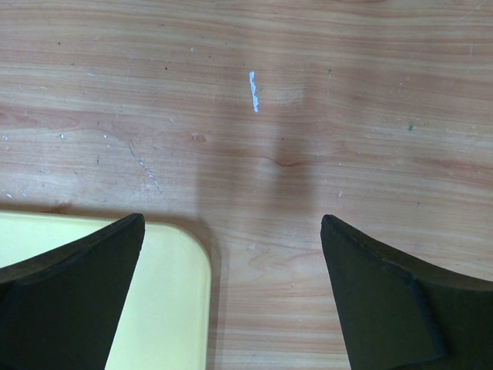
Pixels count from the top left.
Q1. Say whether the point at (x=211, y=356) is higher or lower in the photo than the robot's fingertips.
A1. The point at (x=211, y=356) is lower in the photo.

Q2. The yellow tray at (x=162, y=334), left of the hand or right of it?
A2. Left, I think.

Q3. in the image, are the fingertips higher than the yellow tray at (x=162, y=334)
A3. Yes.

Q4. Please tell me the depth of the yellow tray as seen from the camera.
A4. About 0.223 m from the camera.

